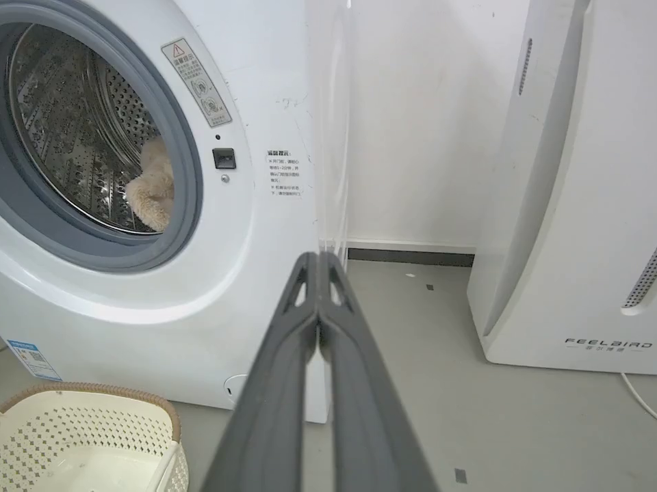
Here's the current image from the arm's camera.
| the spot at (361, 84) depth (from camera) (millimeters) | 744 |
| est. distance the spot at (361, 84) to the spot at (223, 96) (millimeters) | 513 |
| the spot at (3, 137) depth (from camera) (millimeters) | 438 |
| dist the spot at (210, 55) to the spot at (67, 298) (millimeters) | 448 |
| the spot at (651, 320) z-depth (millimeters) | 553 |
